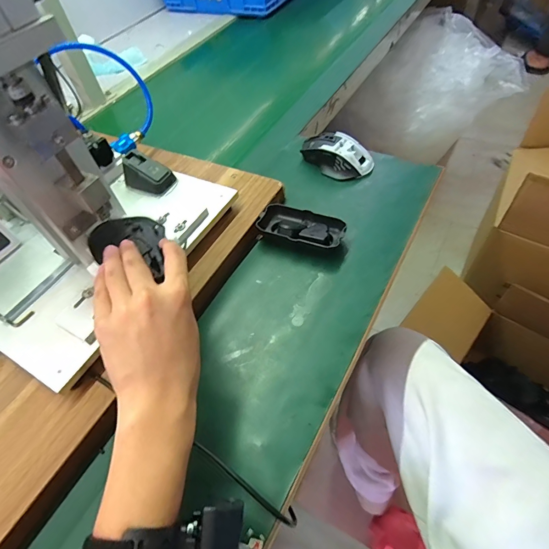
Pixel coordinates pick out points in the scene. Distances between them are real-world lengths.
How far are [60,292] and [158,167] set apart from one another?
0.202 meters

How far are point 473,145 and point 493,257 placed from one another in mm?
1037

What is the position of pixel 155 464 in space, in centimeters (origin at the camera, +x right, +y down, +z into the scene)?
(-8.1, 12.9, 24.6)

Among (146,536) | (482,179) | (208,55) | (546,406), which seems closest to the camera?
(146,536)

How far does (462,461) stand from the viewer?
1.391 feet

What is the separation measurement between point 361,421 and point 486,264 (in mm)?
647

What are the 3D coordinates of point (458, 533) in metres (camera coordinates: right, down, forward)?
(0.210, 0.295, 0.411)

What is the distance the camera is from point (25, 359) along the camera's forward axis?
356 mm

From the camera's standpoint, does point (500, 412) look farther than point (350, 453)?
No

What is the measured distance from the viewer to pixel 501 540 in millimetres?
383

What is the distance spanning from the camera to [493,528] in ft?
1.282

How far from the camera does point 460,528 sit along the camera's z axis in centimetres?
40.9

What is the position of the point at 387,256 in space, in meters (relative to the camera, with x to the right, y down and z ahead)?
(0.143, -0.022, 0.456)

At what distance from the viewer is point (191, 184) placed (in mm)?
485

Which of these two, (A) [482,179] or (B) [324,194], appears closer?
(B) [324,194]

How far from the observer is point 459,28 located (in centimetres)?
118.6

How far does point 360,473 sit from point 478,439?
453 mm

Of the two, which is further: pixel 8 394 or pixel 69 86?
pixel 69 86

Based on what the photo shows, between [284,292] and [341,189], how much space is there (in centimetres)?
19.3

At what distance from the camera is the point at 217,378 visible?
376mm

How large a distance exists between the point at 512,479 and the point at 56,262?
57.9 cm

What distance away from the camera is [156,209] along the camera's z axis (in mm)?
460

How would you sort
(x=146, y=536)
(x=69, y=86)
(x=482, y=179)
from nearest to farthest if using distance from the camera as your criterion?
1. (x=146, y=536)
2. (x=69, y=86)
3. (x=482, y=179)
